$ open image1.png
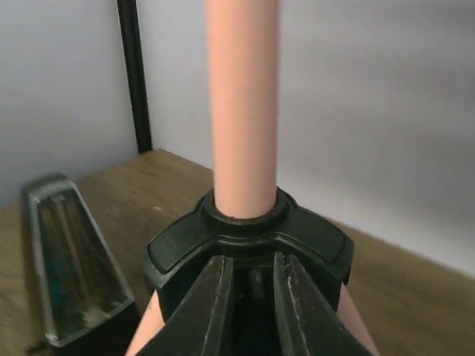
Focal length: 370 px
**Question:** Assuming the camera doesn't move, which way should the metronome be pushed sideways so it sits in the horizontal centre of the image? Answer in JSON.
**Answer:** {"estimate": "right"}

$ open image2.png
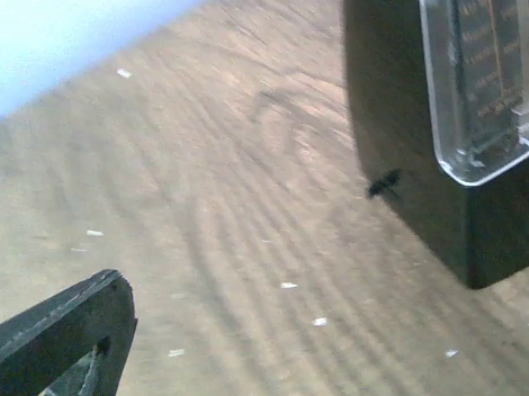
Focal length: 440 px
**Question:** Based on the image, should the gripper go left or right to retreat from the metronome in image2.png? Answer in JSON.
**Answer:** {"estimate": "left"}

